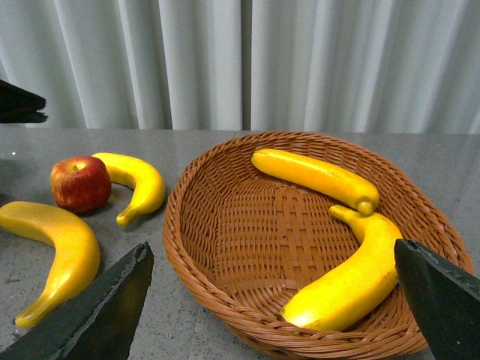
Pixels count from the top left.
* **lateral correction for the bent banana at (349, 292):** right
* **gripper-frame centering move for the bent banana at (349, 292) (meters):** 0.072 right and 0.109 down
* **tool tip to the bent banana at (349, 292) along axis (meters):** 0.074
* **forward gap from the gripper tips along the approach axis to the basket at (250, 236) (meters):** 0.177
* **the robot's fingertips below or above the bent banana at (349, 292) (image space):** above
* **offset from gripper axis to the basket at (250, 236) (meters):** 0.003 right and 0.143 down
